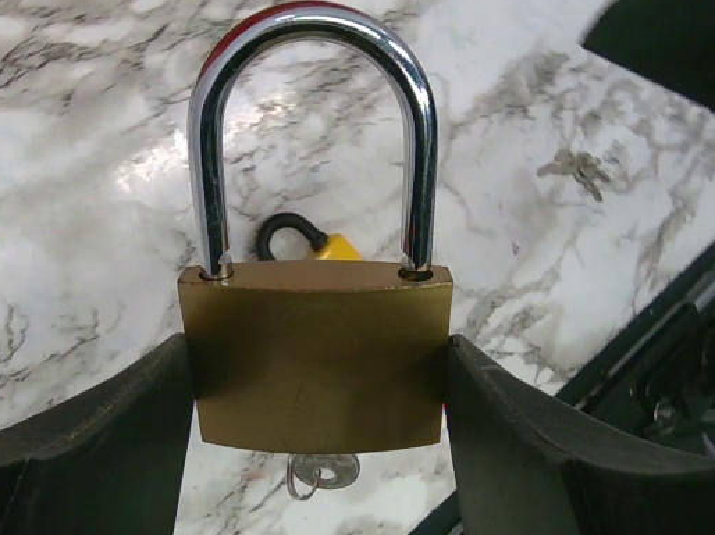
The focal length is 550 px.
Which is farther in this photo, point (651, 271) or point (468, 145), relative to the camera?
point (651, 271)

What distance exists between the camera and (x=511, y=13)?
1.225 feet

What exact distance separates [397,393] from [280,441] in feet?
0.11

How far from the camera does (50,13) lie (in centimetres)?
22.9

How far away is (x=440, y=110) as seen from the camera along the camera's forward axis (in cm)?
33.9

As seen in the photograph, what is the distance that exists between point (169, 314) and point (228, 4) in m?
0.16

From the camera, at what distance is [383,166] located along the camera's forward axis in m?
0.32

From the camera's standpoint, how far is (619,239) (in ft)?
1.41

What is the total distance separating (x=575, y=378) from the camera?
0.40 meters

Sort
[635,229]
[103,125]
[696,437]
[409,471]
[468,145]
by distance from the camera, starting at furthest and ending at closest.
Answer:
1. [696,437]
2. [635,229]
3. [468,145]
4. [409,471]
5. [103,125]

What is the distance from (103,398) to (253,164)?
0.19m

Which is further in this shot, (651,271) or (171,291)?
(651,271)

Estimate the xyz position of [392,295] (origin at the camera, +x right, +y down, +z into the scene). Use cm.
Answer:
(0.8, 0.7, 13.0)

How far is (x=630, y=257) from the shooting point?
1.431 ft

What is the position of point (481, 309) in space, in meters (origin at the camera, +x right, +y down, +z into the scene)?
(0.080, 0.027, 0.352)

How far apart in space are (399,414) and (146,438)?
0.213ft

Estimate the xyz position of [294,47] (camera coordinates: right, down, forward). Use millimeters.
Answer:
(-34, -116, 288)

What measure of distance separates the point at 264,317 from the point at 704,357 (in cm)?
46.9

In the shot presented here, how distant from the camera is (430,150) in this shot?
0.407 feet

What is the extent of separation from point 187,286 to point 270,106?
6.86 inches

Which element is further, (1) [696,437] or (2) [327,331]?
(1) [696,437]

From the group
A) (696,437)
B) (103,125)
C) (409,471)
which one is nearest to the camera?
(103,125)

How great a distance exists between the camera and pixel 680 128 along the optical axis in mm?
479
